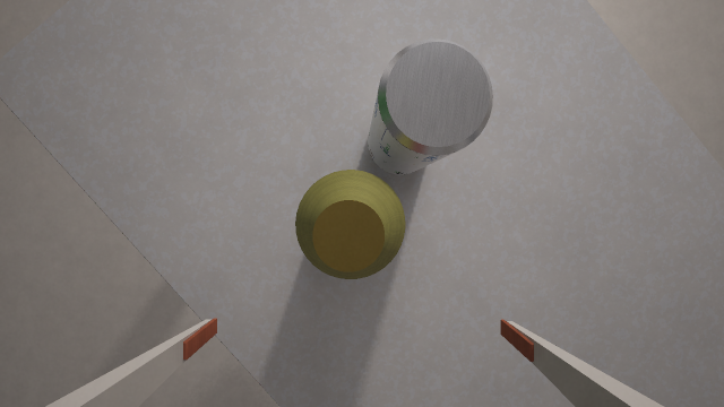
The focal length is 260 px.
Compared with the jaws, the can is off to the right.
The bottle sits 4.0 cm from the gripper's fingertips.
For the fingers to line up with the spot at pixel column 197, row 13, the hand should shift 16.3 cm to the left.
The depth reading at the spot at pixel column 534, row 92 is 26.6 cm.
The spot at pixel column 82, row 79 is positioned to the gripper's left.
